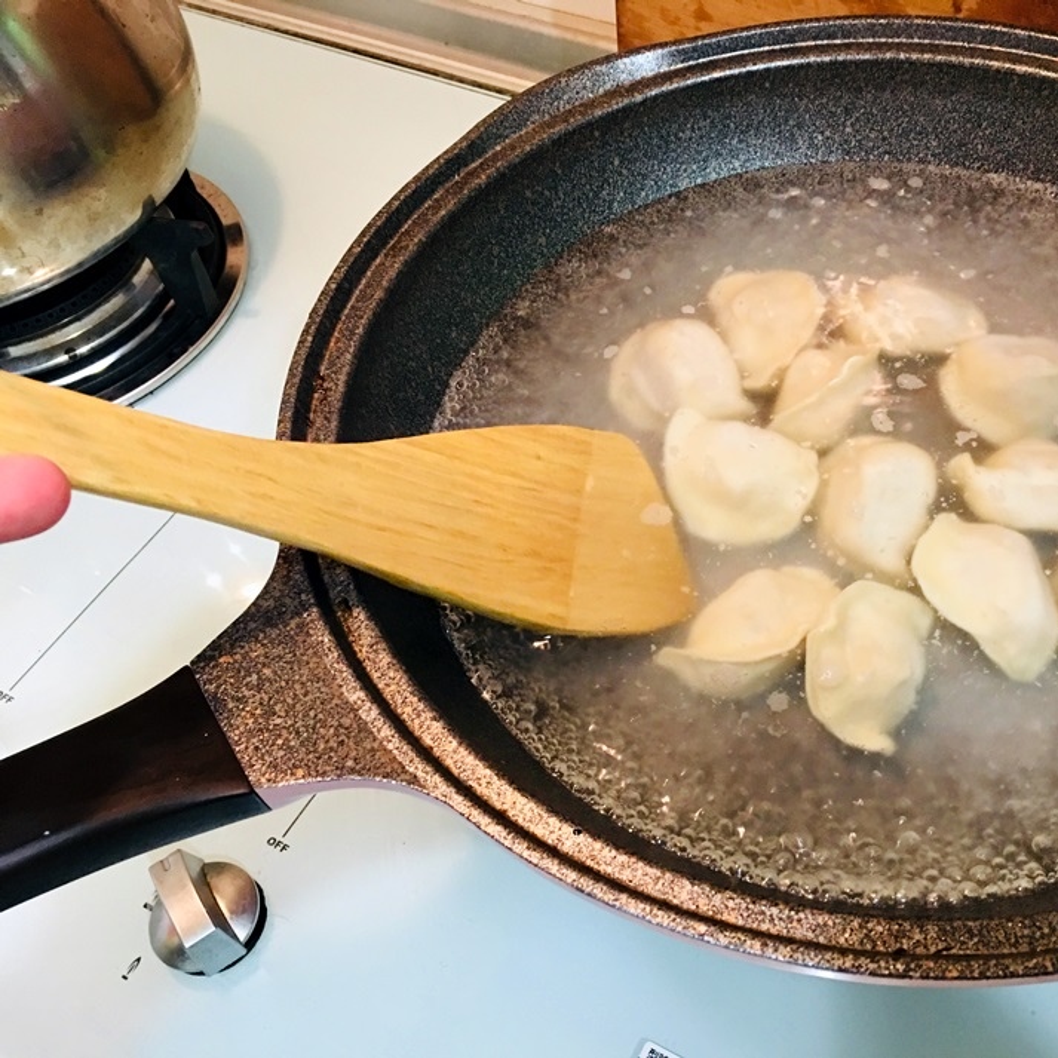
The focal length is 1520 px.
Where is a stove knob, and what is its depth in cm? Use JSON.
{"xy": [204, 913], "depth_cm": 43.3}
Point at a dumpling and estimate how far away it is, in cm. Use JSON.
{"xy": [1037, 487], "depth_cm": 49.2}
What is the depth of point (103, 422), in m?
0.393
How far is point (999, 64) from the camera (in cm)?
54.4
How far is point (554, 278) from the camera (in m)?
0.566
